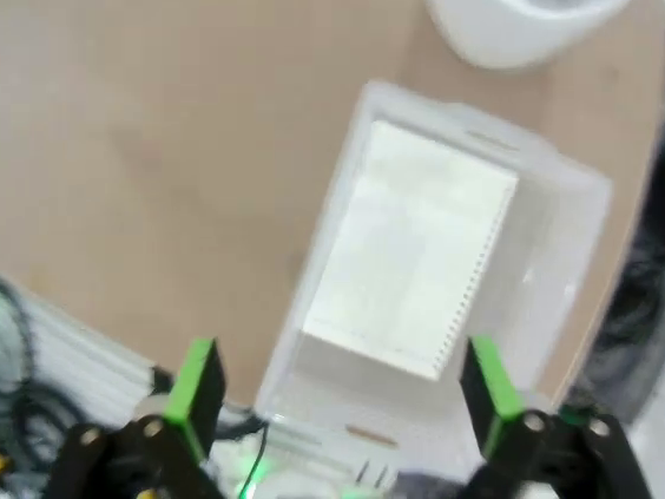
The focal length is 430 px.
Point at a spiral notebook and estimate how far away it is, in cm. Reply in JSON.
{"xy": [427, 207], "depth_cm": 38.6}
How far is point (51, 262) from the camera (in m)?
0.410
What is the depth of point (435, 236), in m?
0.389
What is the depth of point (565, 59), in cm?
36.9
